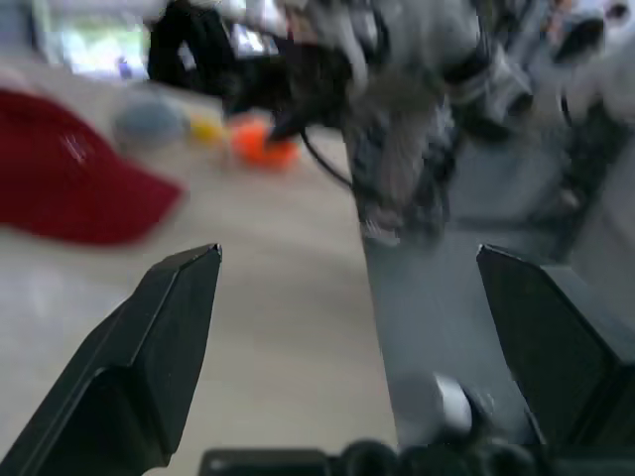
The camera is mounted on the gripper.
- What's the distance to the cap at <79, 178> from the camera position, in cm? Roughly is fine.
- Roughly 35 centimetres.
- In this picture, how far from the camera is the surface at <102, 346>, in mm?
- The camera is 61 millimetres from the surface at <102, 346>.
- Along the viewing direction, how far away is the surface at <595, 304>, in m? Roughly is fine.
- That's 0.07 metres.
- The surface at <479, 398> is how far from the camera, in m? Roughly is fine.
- The camera is 0.39 metres from the surface at <479, 398>.
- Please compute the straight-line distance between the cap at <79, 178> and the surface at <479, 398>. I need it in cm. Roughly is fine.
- Just about 44 centimetres.
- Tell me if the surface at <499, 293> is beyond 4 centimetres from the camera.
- Yep.
